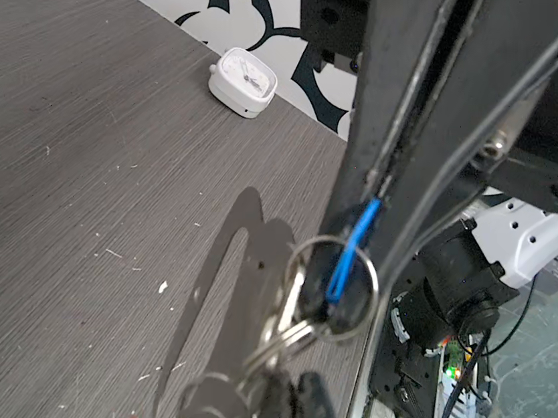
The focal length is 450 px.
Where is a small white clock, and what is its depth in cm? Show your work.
Position in the image: (242, 81)
Endpoints: (219, 59), (266, 106)
Size in pixels = sqrt((266 - 219)^2 + (106 - 59)^2) = 66 px
True size: about 9.3 cm
Depth = focal length * true size / size in pixels = 450 * 9.3 / 66 = 63.4 cm
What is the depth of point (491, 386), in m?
0.509
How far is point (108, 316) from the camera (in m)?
0.394
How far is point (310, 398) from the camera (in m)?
0.083
